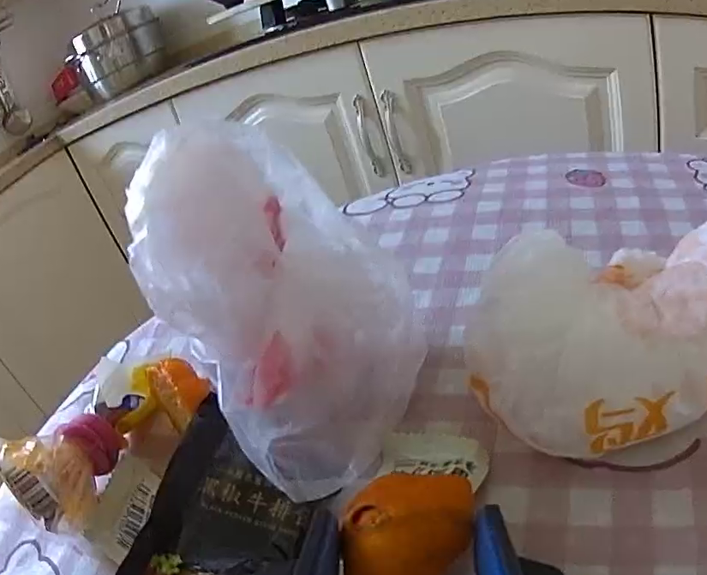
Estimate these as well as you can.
Input: how far the point at (589, 537) from the point at (632, 32)
[cm] Roughly is fine.
Output: About 65 cm, straight-line.
Input: Find the distance between the point at (632, 32) and the camera. [cm] Roughly is fine.
Output: Roughly 55 cm from the viewpoint.
Input: Let me know whether the point at (140, 423) is farther from the camera than 9 cm.
Output: yep
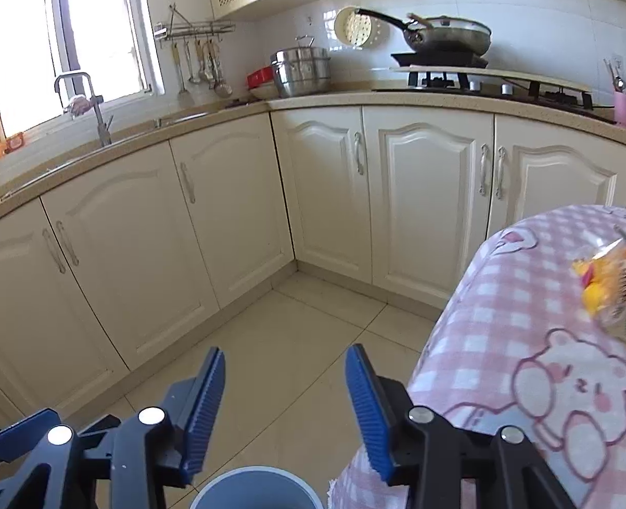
Input: how far the point at (98, 50) from the point at (282, 286)
[cm] Roughly is fine.
Output: About 155 cm, straight-line.
Input: Find the distance between the point at (211, 109) and the camera. [cm] Roughly is fine.
Output: Roughly 150 cm from the viewpoint.
Input: Let me know whether the point at (98, 50) is farther from the camera than 40 cm.
Output: yep
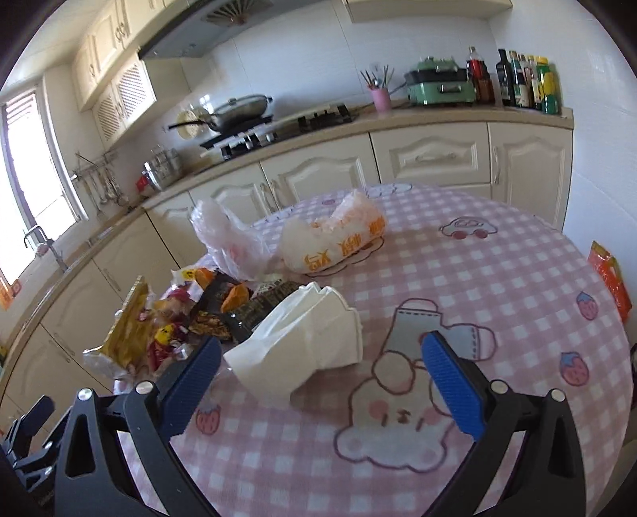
Input: how far the point at (263, 61) from the point at (201, 324)
[cm] Roughly is fine.
Output: About 145 cm, straight-line.
Input: Find the distance between the point at (253, 315) and the camera. [cm] Roughly is fine.
Output: Roughly 21 cm from the viewpoint.
Input: Let me know whether the point at (219, 170) is farther from the camera than 40 cm.
Output: yep
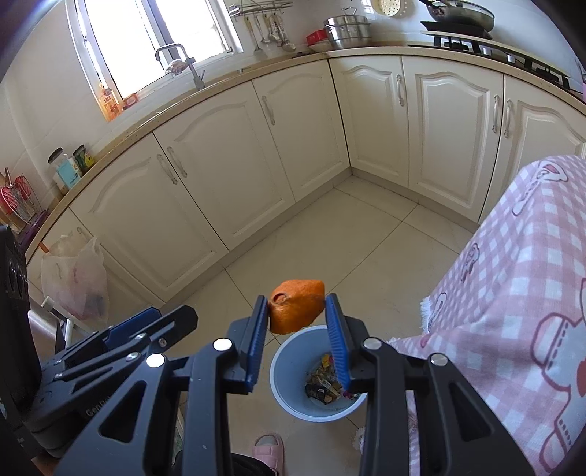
Input: how far the point at (439, 391) from the point at (203, 201)
[cm] Roughly is fine.
Output: About 95 cm, straight-line.
Input: Find the distance between the point at (439, 391) and the camera. [cm] Roughly is fine.
Output: Roughly 5 cm from the viewpoint.
Input: Let me know whether the point at (203, 201) is farther from the camera than 120 cm.
Output: nope
